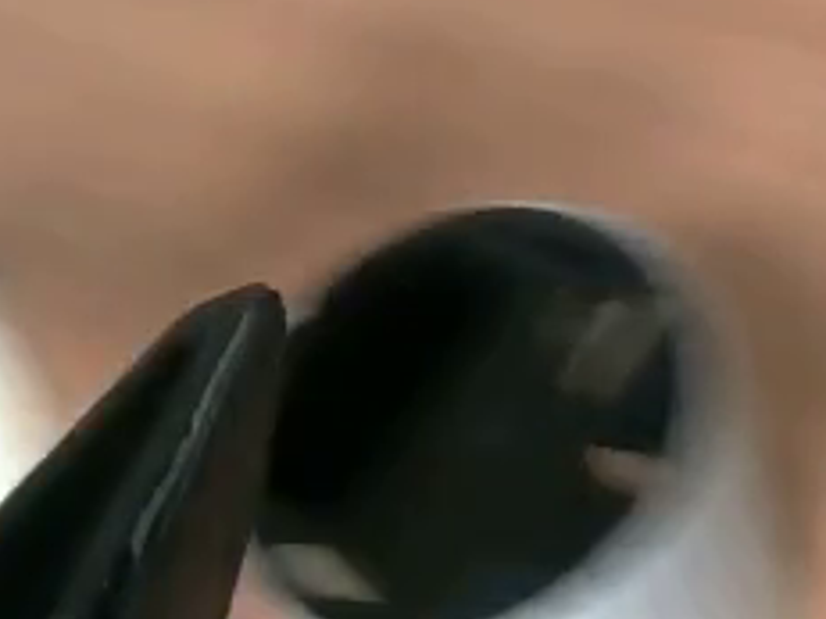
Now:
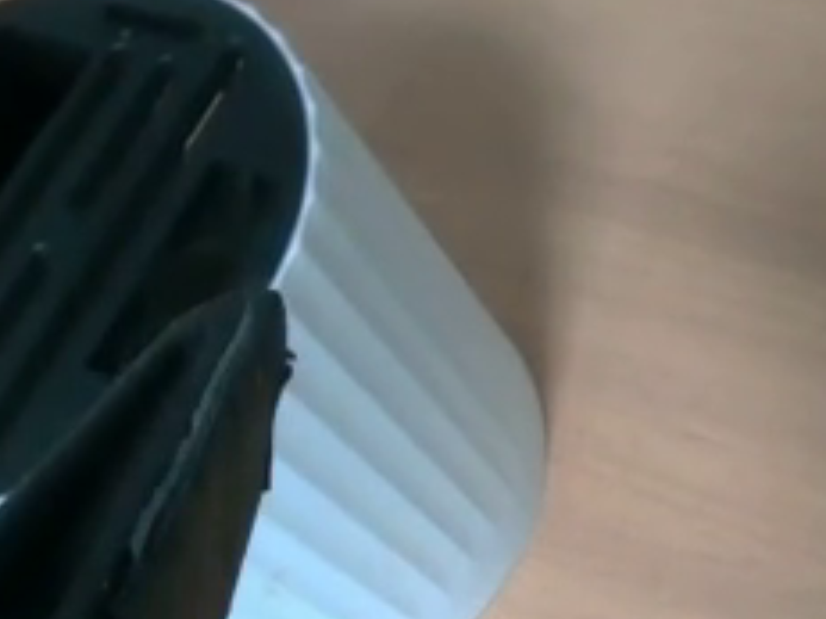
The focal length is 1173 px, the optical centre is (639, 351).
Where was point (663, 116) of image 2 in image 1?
out of view
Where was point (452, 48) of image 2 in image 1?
[719, 257]
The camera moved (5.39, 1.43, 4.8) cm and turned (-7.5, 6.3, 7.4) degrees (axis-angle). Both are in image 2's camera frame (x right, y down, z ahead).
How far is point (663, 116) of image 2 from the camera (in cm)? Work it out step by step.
Match in image 1: out of view, so can't triangulate
Estimated depth ≈ 52.8 cm
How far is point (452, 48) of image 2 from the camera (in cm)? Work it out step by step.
Match in image 1: (719, 257)
Lens distortion: small
Corrected for the turn = (719, 257) rotated by (7.5, -6.3, -7.4) degrees = (567, 99)
Shift in x = 567 − 452 = 115 px
Pixels from centre = 567 − 639 = -72 px
Depth = (focal length × move right − pixels from centre × move ahead) ÷ shift = (1173 × 5.39 − (-72) × 4.8) ÷ 115 = (6322.47 − (-345.6)) ÷ 115 = 6668.07 ÷ 115 = 58.0 cm
